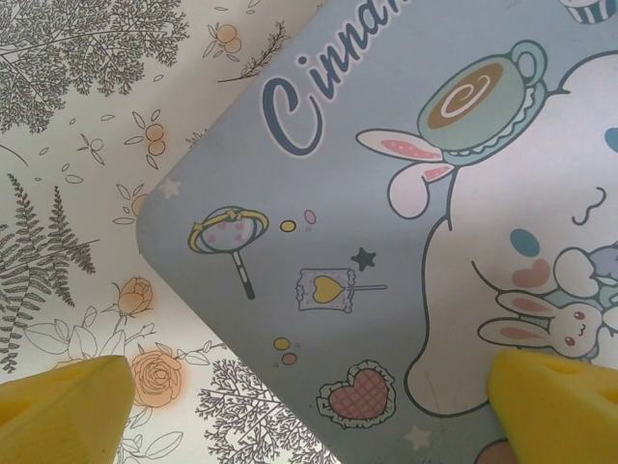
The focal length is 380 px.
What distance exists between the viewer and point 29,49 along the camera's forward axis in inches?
7.90

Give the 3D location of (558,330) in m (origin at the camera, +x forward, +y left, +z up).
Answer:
(0.094, -0.062, -0.025)

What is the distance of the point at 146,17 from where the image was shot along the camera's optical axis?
19.5 centimetres

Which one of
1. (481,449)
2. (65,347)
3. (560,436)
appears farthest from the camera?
(65,347)

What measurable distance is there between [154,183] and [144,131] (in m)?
0.03

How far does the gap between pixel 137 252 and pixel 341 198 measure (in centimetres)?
12.3

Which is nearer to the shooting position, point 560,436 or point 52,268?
point 560,436

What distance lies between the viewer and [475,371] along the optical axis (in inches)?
3.84

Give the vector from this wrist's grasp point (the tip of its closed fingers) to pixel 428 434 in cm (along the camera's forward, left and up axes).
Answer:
(0.6, -2.9, -2.0)

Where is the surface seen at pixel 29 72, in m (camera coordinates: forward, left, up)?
(0.199, 0.151, 0.086)

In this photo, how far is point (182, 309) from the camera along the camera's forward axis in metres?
0.18

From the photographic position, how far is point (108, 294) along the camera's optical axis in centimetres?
18.3

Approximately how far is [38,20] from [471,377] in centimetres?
26.5

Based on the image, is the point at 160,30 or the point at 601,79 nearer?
the point at 601,79

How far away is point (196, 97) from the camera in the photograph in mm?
187

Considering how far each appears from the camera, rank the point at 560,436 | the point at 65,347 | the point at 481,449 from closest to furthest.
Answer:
1. the point at 560,436
2. the point at 481,449
3. the point at 65,347

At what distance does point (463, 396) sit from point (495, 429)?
12 mm

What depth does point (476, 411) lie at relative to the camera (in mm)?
98

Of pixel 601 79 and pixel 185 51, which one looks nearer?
pixel 601 79

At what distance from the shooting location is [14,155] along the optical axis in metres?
0.20

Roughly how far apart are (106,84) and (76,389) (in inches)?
6.76

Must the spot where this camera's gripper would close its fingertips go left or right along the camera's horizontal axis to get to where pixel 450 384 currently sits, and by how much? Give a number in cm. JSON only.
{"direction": "right", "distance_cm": 3.5}

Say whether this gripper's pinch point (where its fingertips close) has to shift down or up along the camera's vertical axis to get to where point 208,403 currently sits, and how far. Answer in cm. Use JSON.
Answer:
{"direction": "down", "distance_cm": 4.5}

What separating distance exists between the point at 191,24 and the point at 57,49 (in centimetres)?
7.5

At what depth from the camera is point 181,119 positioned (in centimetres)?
18.7

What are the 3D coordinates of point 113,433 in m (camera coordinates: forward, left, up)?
(0.087, 0.046, -0.047)

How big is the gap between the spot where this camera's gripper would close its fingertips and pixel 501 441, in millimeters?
51
